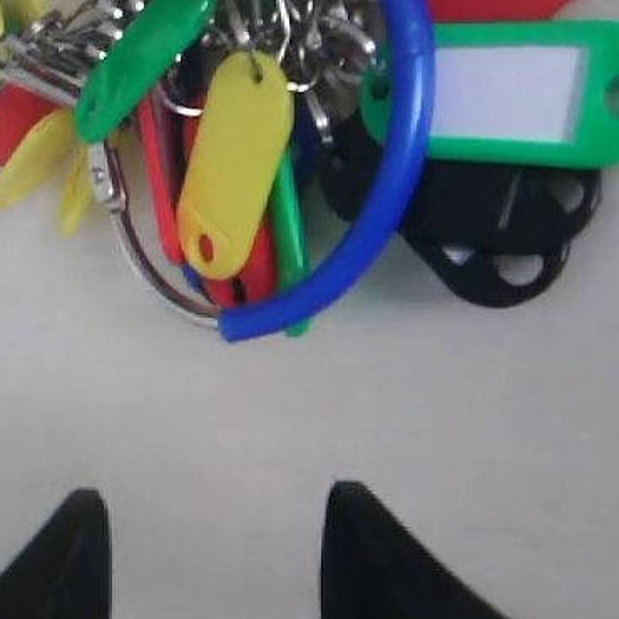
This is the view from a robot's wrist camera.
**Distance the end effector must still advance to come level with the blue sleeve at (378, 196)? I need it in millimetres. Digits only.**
34

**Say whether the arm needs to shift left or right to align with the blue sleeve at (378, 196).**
right

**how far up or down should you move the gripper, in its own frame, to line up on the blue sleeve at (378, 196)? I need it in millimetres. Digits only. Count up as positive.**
45

